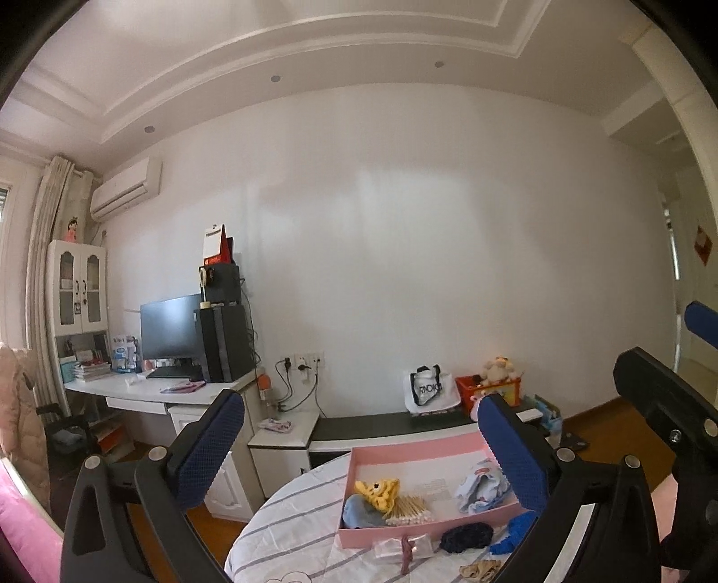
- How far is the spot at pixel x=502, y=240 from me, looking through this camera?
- 163.8 centimeters
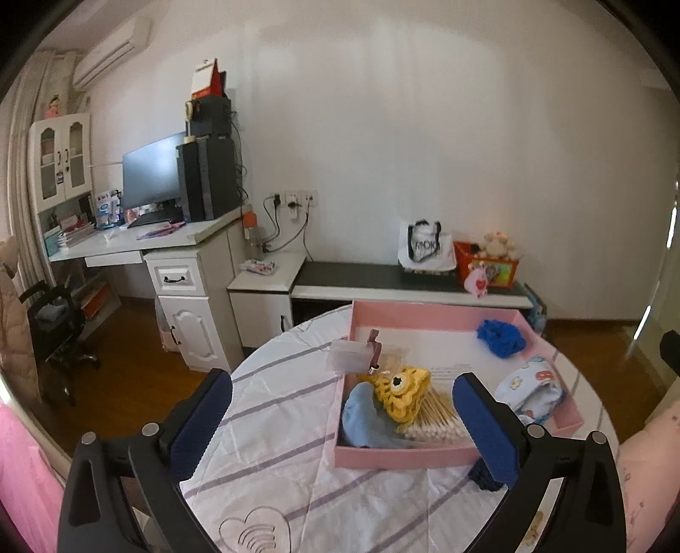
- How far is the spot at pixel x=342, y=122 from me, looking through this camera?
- 121.4 centimeters
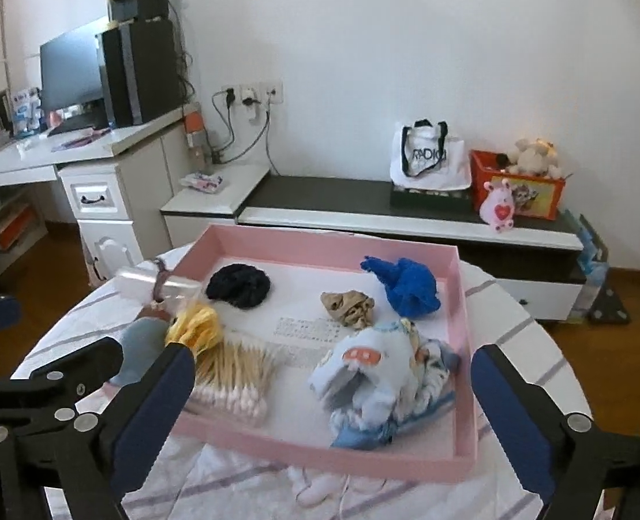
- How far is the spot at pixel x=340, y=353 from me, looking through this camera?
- 23.3 centimeters
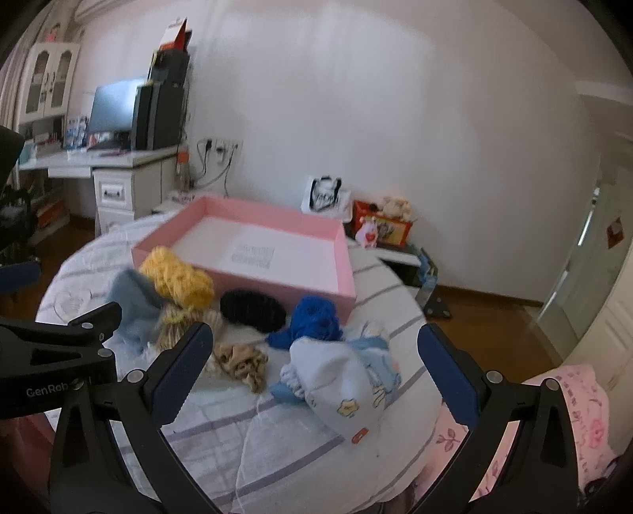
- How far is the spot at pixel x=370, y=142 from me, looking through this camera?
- 140.0 centimeters
